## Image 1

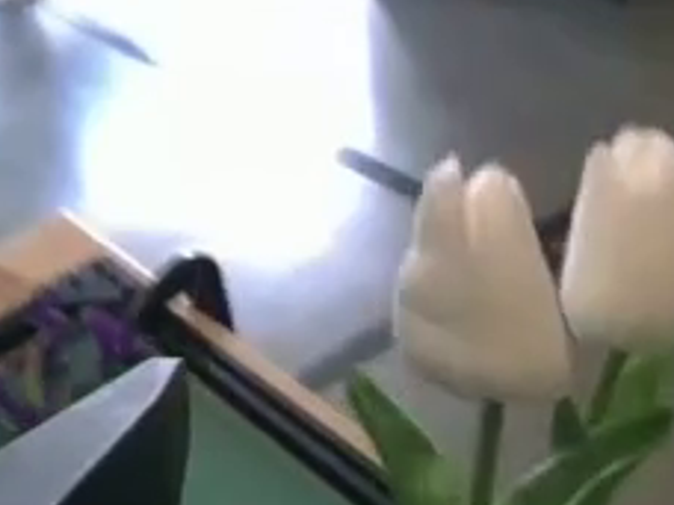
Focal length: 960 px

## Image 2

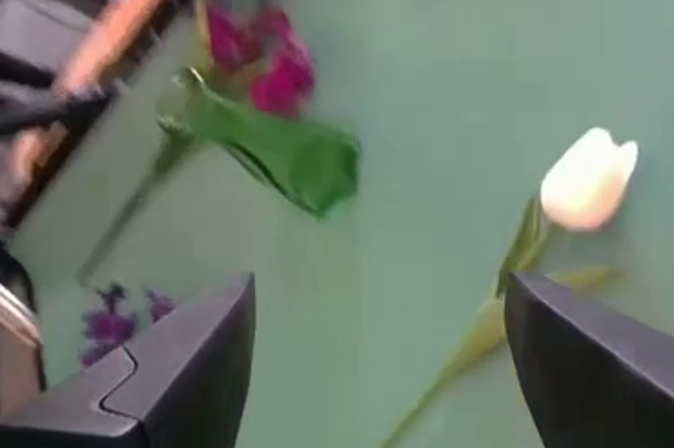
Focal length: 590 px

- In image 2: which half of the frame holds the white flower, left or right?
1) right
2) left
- 1
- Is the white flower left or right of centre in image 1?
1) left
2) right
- 2
